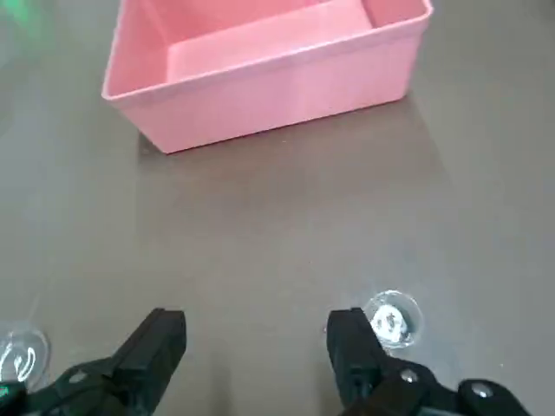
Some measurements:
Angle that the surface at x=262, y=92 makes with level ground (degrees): 85
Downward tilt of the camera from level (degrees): 59
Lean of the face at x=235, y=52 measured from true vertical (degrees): 90
